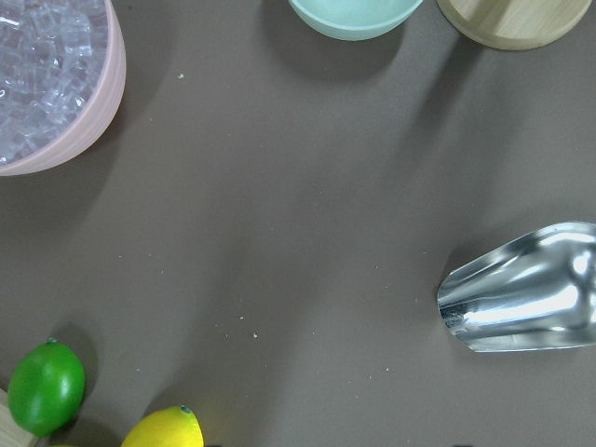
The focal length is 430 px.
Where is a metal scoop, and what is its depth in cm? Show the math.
Position in the image: (524, 297)
Opposite edges: (515, 239), (519, 350)
Apparent size = sqrt((519 - 515)^2 + (350 - 239)^2) = 111 px
True size ≈ 9.1 cm
Distance = focal length * true size / apparent size = 430 * 9.1 / 111 = 35.3 cm
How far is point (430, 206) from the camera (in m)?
0.382
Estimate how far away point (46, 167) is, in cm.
33.9
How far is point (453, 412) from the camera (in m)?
0.365
